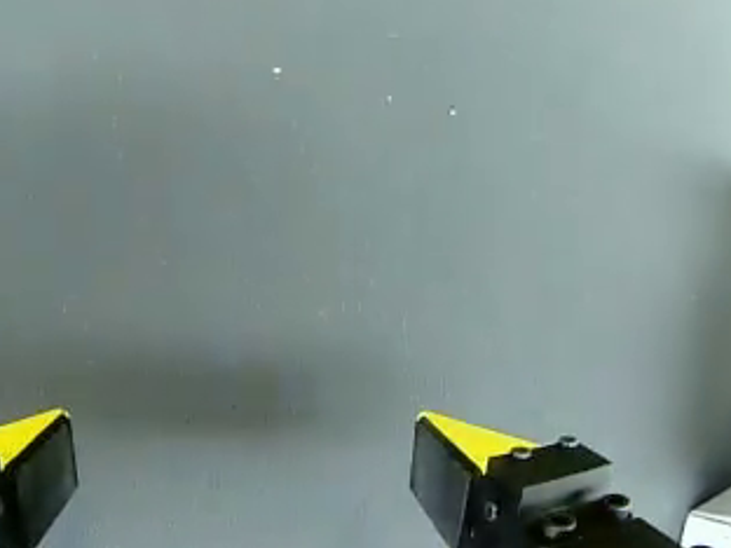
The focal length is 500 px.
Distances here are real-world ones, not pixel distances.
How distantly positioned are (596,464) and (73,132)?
157mm

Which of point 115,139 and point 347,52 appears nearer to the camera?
point 115,139

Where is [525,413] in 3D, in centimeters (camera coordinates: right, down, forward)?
(6.1, 5.0, 17.1)

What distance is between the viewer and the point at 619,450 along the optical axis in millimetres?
188

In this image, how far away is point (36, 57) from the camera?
0.398 ft

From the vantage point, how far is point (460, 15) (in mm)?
169

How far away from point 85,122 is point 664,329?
0.244 m

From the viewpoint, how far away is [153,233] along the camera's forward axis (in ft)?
0.437

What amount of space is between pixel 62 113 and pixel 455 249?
0.134 meters

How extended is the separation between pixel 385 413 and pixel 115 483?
3.41 inches

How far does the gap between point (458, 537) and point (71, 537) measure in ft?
0.391

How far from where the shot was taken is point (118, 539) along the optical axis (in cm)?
12.6

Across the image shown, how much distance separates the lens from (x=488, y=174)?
6.64 inches

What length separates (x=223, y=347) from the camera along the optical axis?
139 millimetres

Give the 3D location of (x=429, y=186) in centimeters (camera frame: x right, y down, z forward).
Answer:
(2.2, -2.8, 16.1)

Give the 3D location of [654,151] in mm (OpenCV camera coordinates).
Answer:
(140, -53, 200)

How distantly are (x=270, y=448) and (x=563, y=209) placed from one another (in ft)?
0.440

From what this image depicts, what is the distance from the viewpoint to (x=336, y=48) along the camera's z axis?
0.502ft

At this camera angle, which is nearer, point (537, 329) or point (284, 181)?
point (284, 181)

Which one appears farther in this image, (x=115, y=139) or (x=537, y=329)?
(x=537, y=329)

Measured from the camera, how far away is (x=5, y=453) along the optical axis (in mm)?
66
